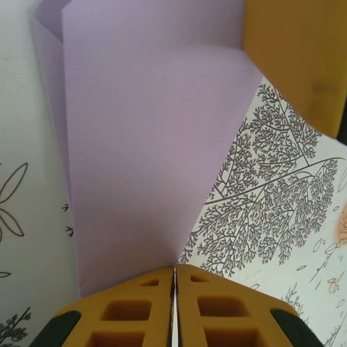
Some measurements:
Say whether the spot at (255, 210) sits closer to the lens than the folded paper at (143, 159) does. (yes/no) no
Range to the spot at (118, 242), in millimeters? about 77 millimeters
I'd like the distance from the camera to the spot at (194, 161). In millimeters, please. about 86 millimeters
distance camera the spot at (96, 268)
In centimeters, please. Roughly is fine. about 8 centimeters
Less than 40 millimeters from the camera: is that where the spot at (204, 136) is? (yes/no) no
